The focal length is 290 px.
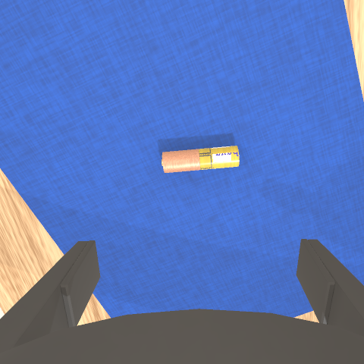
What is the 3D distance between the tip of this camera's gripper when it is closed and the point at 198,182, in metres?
0.169

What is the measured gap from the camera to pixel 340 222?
0.288 metres

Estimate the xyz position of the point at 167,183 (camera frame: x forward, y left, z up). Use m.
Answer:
(0.274, 0.013, -0.001)

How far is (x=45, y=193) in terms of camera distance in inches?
11.03

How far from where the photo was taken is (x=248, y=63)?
0.234 meters

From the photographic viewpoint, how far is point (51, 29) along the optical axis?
22.9 cm

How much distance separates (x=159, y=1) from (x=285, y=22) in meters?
0.097

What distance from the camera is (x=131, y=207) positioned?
28.4 centimetres

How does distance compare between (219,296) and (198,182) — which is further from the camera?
(219,296)

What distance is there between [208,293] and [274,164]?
16.1 centimetres

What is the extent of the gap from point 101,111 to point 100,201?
0.083 metres

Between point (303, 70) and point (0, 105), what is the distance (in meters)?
0.249

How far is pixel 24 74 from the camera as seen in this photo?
0.793 feet

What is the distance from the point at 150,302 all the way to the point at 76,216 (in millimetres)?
126

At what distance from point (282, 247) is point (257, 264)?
0.105 feet

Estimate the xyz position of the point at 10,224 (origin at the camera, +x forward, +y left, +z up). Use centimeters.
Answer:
(29.3, 16.2, -4.0)

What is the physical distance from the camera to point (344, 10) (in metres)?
0.218

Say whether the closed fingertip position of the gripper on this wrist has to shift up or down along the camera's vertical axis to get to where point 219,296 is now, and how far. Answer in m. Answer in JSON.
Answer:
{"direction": "down", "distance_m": 0.099}

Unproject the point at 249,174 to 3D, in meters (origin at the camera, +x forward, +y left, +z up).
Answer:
(0.270, -0.063, 0.007)

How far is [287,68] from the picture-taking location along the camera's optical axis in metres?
0.235

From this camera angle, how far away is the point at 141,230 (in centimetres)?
29.4

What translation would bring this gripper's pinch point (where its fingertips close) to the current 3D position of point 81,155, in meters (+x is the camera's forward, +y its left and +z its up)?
(0.159, 0.094, 0.051)

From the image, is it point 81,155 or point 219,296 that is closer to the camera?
point 81,155
